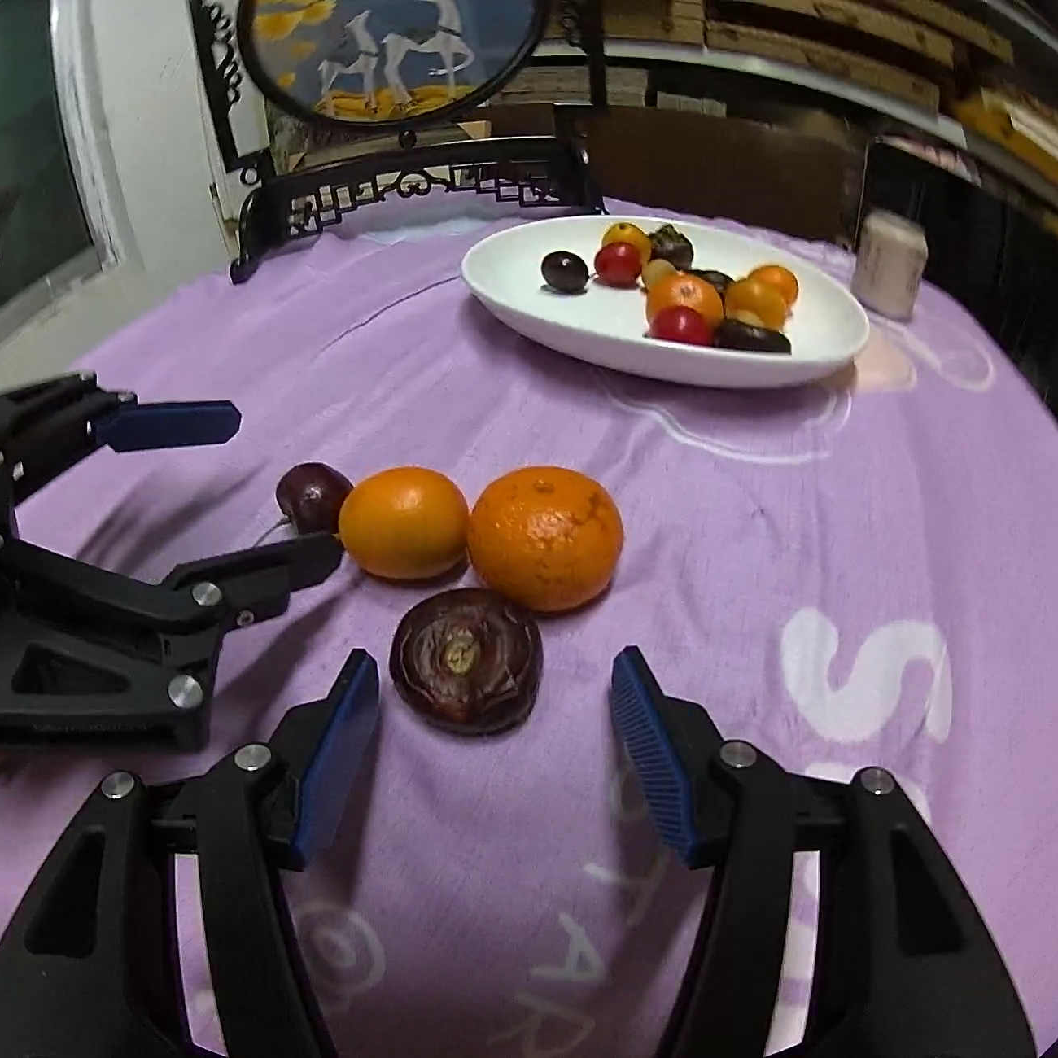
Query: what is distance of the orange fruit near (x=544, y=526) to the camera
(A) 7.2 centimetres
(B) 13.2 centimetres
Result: B
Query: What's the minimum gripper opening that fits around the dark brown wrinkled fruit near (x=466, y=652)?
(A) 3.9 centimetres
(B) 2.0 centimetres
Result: A
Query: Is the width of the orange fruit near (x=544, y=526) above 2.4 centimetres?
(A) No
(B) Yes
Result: B
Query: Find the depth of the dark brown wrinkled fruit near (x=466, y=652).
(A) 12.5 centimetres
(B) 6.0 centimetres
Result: A
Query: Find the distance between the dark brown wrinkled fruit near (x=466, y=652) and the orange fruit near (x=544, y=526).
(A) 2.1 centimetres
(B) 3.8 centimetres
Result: B
